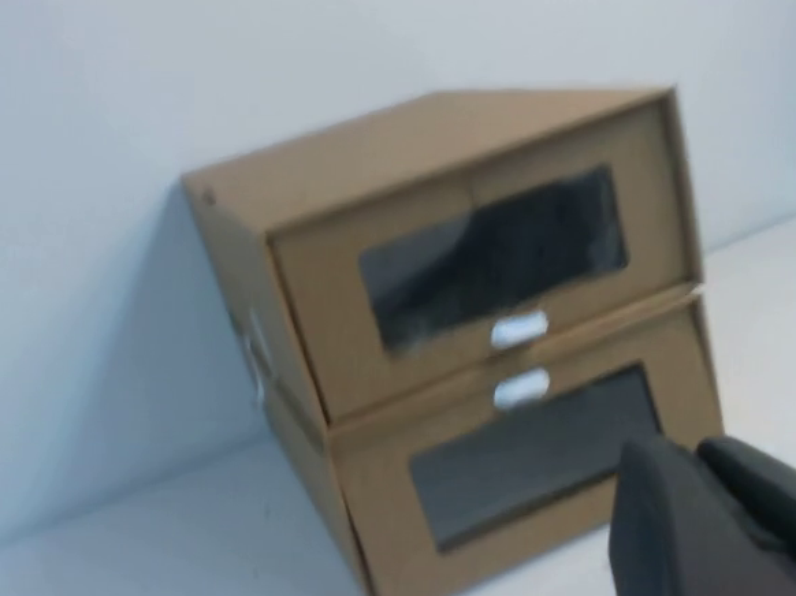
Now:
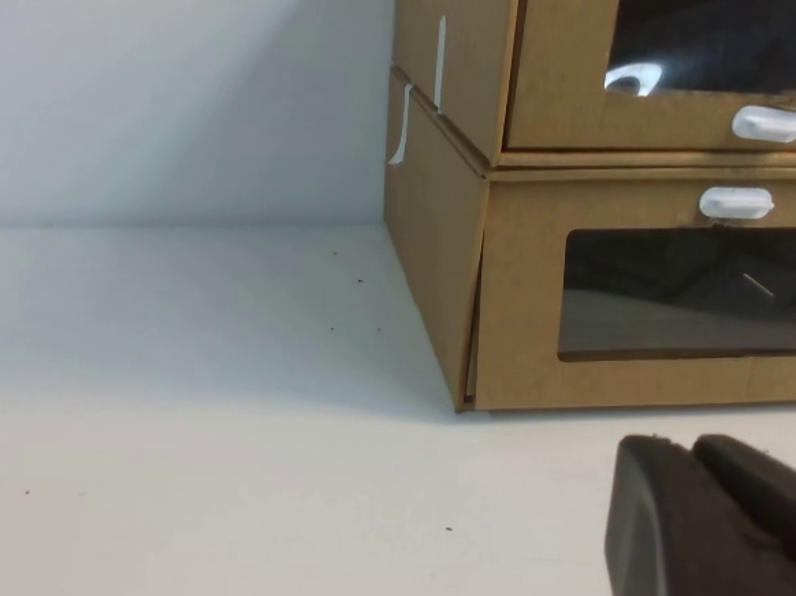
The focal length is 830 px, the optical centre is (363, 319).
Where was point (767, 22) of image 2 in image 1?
[484, 263]
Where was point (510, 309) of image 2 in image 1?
[386, 533]
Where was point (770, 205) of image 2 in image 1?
[548, 381]
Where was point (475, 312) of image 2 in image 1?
[360, 543]
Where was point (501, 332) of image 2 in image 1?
[386, 553]
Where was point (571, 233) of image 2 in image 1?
[408, 457]
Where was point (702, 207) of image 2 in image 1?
[496, 404]
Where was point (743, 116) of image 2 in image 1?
[496, 333]
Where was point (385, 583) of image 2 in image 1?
out of view
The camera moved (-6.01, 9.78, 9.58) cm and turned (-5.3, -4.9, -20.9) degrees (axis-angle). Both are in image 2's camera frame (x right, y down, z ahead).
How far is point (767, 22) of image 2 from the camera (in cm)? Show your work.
In image 1: (484, 263)
Lens distortion: small
Corrected for the turn = (484, 263) rotated by (5.3, 4.9, 20.9) degrees = (584, 247)
Shift in y = 247 - 22 = 225 px
Pixels from centre = 247 - 319 = -72 px
Depth = (focal length × move down - pixels from centre × move ahead) / shift = (830 × 9.78 - (-72) × 9.58) / 225 = (8117.4 - (-689.76)) / 225 = 8807.16 / 225 = 39.1 cm
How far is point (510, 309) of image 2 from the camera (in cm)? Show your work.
In image 1: (386, 533)
Lens distortion: small
Corrected for the turn = (386, 533) rotated by (5.3, 4.9, 20.9) degrees = (392, 462)
Shift in y = 462 - 309 = 153 px
Pixels from centre = 462 - 319 = 143 px
Depth = (focal length × move down - pixels from centre × move ahead) / shift = (830 × 9.78 - 143 × 9.58) / 153 = (8117.4 - 1369.94) / 153 = 6747.46 / 153 = 44.1 cm
